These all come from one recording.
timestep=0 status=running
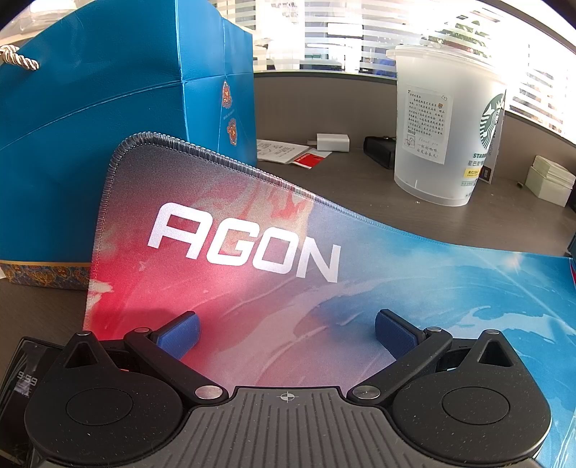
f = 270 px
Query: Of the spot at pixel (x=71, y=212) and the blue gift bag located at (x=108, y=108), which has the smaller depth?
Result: The blue gift bag located at (x=108, y=108) is nearer the lens.
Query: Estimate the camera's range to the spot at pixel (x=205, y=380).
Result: Its depth is about 6.8 cm.
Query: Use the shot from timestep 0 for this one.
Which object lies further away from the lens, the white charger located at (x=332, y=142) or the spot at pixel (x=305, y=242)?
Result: The white charger located at (x=332, y=142), I'd say.
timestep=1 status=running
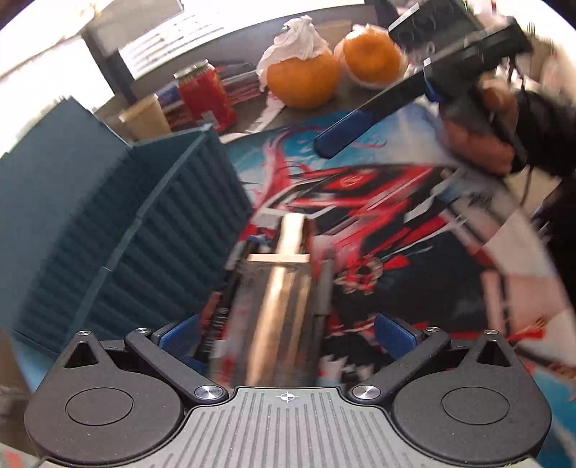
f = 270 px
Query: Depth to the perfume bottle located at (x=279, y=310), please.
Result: Looks like 14.5 cm.
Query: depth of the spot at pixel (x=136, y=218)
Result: About 13.4 cm from the camera.
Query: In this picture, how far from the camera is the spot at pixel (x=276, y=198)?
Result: It's about 24.5 cm away.
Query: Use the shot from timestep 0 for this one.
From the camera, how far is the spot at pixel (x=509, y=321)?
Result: Depth: 14.6 cm.
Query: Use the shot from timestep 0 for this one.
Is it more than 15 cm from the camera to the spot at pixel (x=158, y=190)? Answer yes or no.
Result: No
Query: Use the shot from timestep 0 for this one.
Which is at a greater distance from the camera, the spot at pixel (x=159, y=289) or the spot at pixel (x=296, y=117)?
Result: The spot at pixel (x=296, y=117) is deeper.
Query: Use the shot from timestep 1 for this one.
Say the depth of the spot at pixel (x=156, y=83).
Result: It's 50.1 cm away.
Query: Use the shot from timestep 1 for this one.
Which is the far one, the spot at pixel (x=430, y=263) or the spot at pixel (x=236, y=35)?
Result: Farther: the spot at pixel (x=236, y=35)
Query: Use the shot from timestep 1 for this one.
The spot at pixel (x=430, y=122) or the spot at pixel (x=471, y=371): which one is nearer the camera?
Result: Looks like the spot at pixel (x=471, y=371).
